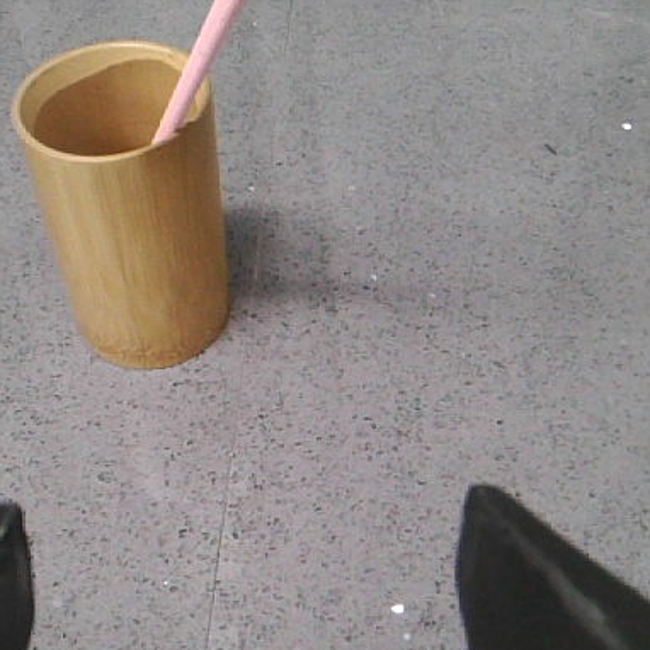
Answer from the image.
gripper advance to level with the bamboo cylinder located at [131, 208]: 22 centimetres
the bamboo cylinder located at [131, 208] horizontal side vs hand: left
